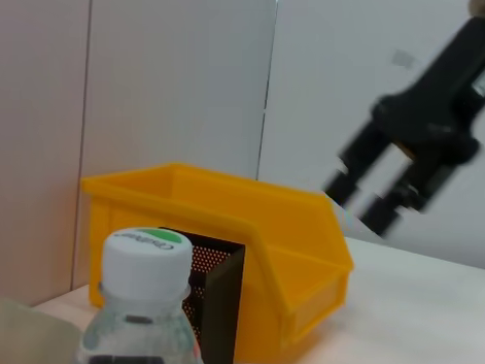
A grasp on the bottle cap at column 146, row 261 requires a jaw opening of about 3.1 centimeters.
The z-distance from the camera to the bottle cap at column 146, row 261 is 21.4 centimeters.
